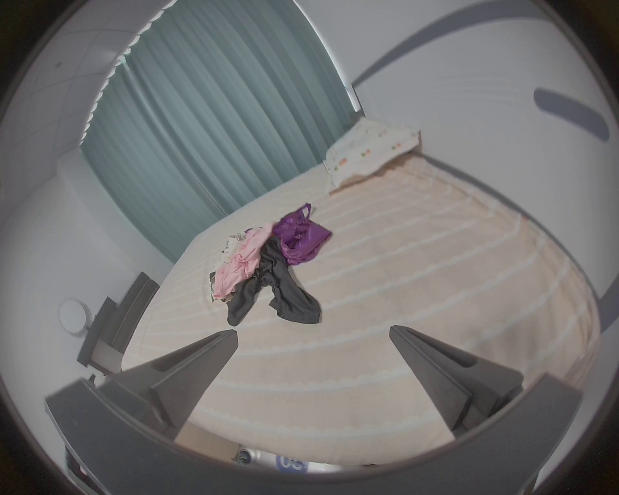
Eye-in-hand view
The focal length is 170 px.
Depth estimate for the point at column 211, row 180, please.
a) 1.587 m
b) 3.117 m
a)
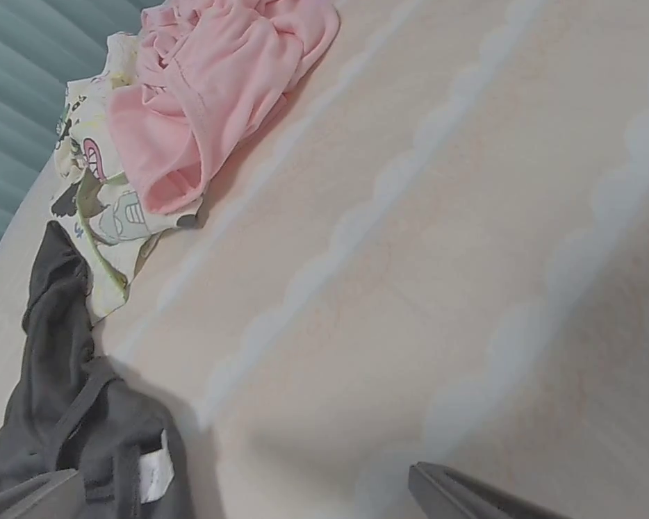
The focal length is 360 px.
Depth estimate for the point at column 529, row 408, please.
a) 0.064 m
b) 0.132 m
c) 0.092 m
c)
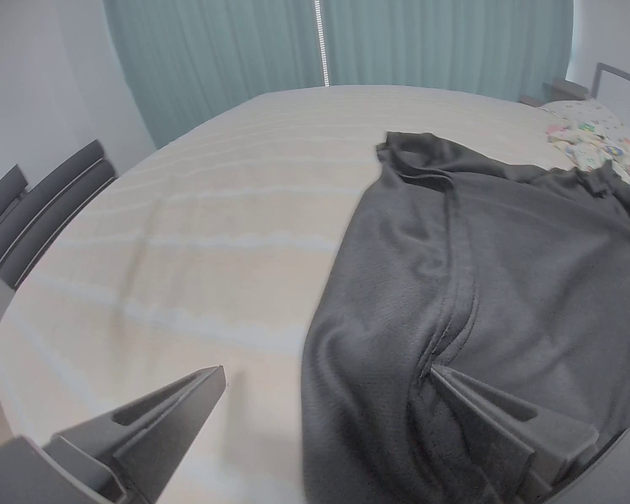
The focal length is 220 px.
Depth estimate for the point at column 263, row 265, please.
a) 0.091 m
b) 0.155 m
b)
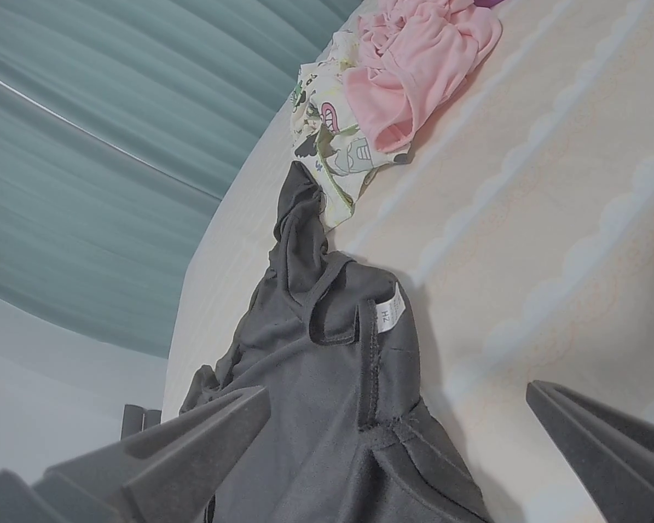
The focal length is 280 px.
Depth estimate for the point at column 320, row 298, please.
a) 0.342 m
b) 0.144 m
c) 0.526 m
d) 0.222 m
d)
